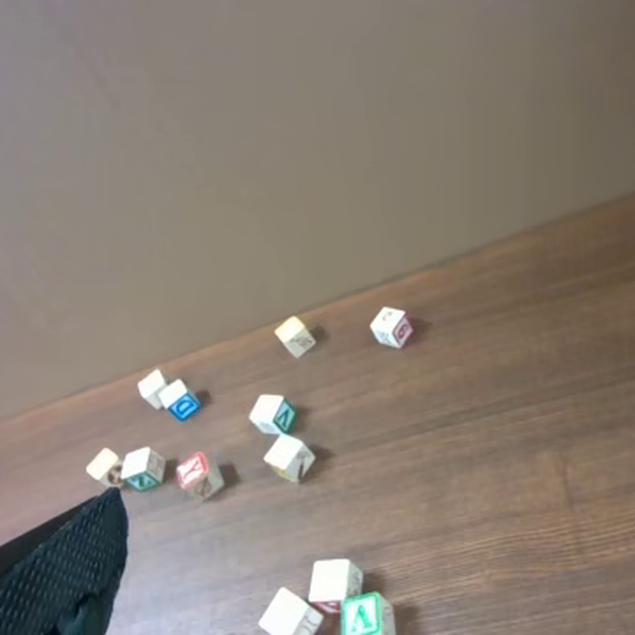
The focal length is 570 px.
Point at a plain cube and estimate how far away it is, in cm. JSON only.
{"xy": [272, 413], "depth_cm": 57.8}
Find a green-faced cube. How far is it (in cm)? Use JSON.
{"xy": [369, 611], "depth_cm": 40.4}
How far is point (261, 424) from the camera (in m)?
0.584
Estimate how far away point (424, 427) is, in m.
0.533
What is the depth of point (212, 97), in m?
0.542
